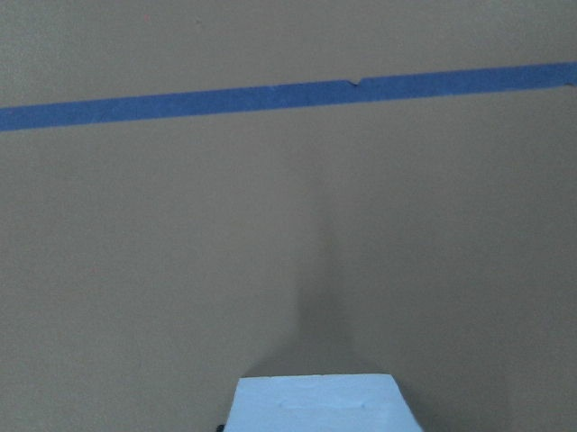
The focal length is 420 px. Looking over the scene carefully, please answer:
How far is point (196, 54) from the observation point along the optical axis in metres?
0.176

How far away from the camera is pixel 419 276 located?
0.566ft

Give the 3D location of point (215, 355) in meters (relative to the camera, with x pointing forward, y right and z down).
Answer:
(0.175, -0.030, 0.058)

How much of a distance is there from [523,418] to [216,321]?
0.434 feet

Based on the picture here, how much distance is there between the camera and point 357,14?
174 millimetres

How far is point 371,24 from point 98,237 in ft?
0.476

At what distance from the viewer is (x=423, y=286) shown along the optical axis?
6.79 inches

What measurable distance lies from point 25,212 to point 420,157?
16.8 cm

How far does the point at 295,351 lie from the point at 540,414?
104mm

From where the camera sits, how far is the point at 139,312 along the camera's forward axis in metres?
0.176

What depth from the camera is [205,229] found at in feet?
0.576

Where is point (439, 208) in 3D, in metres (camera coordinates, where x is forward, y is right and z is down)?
(0.172, 0.062, -0.004)

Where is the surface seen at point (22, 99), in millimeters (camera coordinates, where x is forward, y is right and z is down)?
(179, -114, -51)

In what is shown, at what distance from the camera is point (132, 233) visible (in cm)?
17.6

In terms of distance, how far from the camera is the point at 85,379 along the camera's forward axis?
177mm

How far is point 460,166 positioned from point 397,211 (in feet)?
0.104

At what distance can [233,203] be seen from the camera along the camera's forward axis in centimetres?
17.5

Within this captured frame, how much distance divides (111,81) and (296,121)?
80 millimetres
